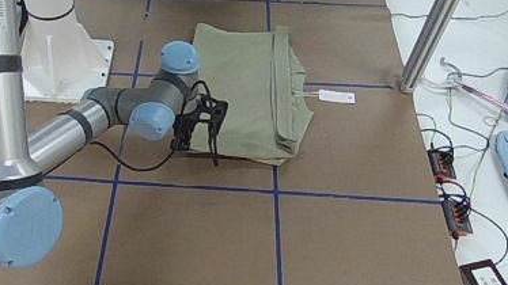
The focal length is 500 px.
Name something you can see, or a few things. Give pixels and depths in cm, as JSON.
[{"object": "olive green long-sleeve shirt", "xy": [258, 75], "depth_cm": 146.8}, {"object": "white paper hang tag", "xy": [329, 95], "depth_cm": 143.0}, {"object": "metal cane rod", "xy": [458, 80], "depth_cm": 162.2}]
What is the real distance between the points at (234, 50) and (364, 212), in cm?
64.0
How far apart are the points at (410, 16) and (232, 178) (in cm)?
108.4
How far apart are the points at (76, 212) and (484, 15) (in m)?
1.639
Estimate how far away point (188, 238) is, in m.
1.156
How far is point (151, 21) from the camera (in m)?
1.626
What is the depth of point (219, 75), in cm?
145.6
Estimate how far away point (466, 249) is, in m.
1.261
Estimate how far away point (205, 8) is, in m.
1.664
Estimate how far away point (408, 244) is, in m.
1.151
